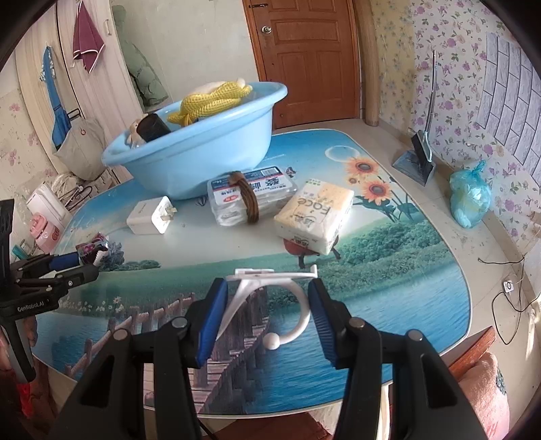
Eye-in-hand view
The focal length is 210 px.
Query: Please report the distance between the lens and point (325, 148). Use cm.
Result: 27.2
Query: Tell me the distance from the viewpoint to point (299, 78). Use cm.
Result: 131.4
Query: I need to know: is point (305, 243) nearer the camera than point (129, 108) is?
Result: Yep
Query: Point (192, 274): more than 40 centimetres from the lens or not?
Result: Nope
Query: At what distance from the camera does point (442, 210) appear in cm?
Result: 80.4
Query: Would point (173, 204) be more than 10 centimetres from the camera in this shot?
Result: Yep
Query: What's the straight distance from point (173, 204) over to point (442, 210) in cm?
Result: 118.6
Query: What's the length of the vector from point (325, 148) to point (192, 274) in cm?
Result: 23.7
